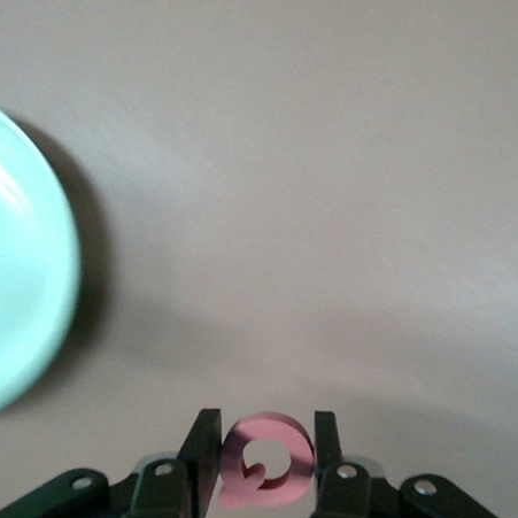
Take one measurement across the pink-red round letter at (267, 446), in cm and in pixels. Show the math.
True size: about 3.2 cm
Edges: (267, 411), (267, 505)
Size in the image = 505 - 411 = 94 px
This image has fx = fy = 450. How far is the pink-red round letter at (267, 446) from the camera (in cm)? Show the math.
Distance from the camera = focal length * true size / size in the image = 450 * 3.2 / 94 = 15.3 cm
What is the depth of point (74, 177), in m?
0.271
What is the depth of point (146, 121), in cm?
26.8
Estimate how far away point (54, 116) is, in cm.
27.0
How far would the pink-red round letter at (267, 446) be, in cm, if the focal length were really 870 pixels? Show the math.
Distance from the camera = focal length * true size / size in the image = 870 * 3.2 / 94 = 29.6 cm
